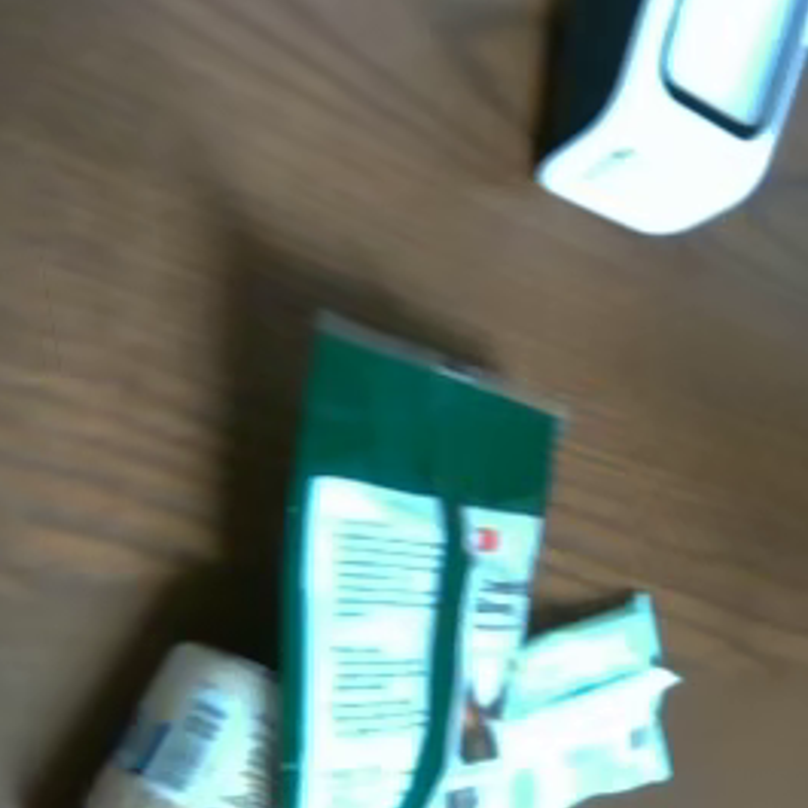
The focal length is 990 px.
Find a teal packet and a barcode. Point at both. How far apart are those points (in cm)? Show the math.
Teal packet: pixel (419, 489), depth ≈ 30.0 cm
Barcode: pixel (190, 739), depth ≈ 27.8 cm
Offset in the image plane ≈ 9.5 cm
Depth offset = 30.0 − 27.8 = 2.2 cm
Total distance = √(offset in the image plane² + depth offset²) = √(9.5² + 2.2²) = 9.8 cm
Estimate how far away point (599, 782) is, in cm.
42.1
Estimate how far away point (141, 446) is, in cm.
32.6
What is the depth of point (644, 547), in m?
0.470
